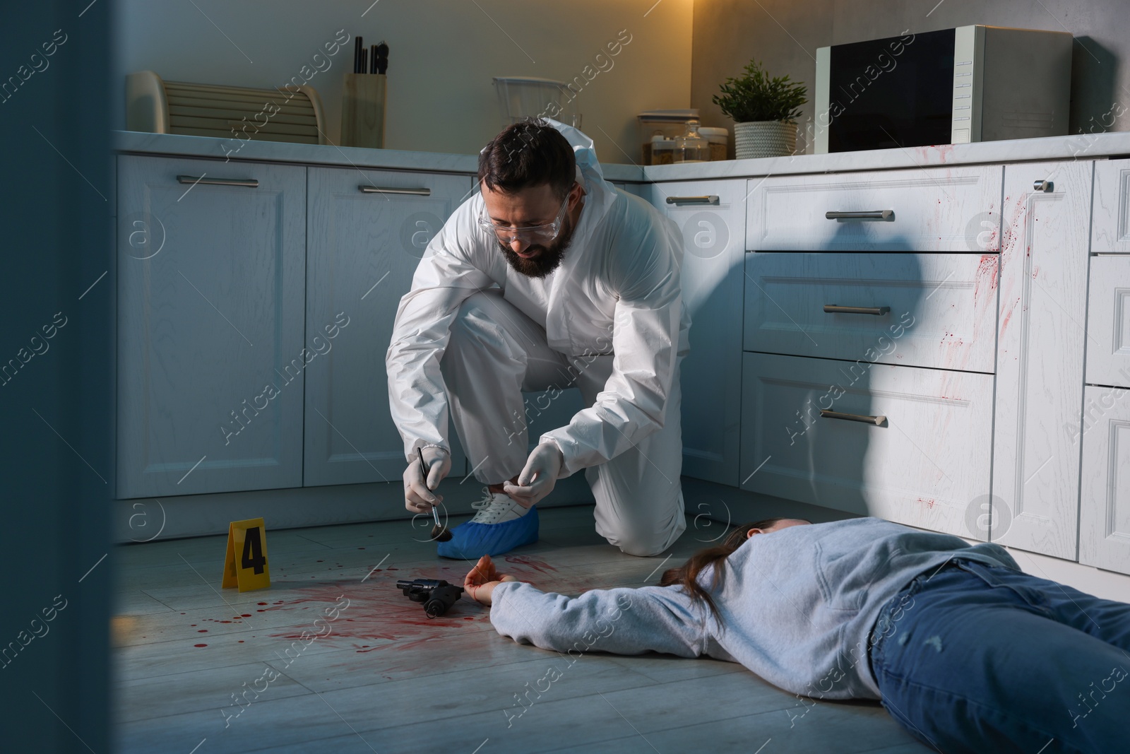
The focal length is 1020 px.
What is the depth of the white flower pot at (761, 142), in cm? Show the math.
Opposite edges: (734, 141), (796, 138)
Real span across the view ≈ 15.7 cm
Apparent span = √((796 - 734)² + (141 - 138)²) = 62 px
Depth = focal length × real span / apparent span = 1020 × 15.7 / 62 = 258.3 cm
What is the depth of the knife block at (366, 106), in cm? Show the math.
Opposite edges: (366, 73), (362, 147)
Real span across the view ≈ 19.1 cm
Apparent span = √((366 - 362)² + (147 - 73)²) = 74 px
Depth = focal length × real span / apparent span = 1020 × 19.1 / 74 = 263.3 cm
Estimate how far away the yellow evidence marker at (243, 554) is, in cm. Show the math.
Opposite edges: (246, 519), (246, 591)
Real span across the view ≈ 13.0 cm
Apparent span = 591 - 519 = 72 px
Depth = focal length × real span / apparent span = 1020 × 13.0 / 72 = 184.2 cm
